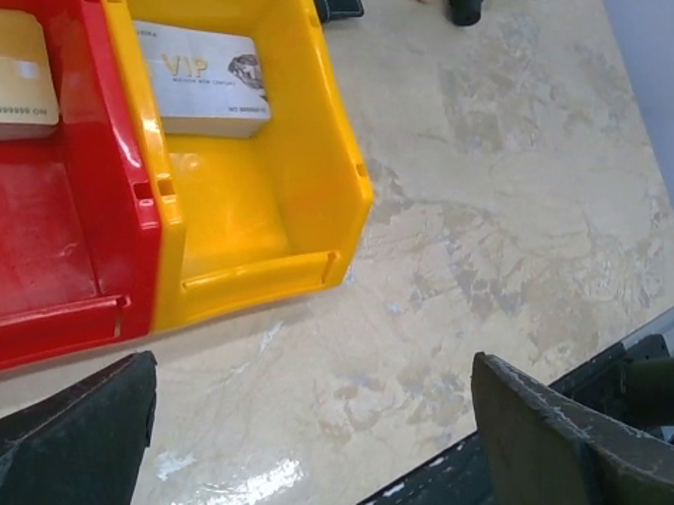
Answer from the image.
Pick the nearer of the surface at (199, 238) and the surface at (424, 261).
the surface at (199, 238)
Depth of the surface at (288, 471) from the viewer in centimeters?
32.2 centimetres
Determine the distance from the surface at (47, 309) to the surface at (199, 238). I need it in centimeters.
10.6 centimetres
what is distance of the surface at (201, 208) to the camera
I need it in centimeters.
32.9 centimetres
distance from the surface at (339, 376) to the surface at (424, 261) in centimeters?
12.1 centimetres
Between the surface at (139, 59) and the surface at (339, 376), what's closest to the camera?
the surface at (139, 59)
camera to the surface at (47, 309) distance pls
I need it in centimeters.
23.2 centimetres
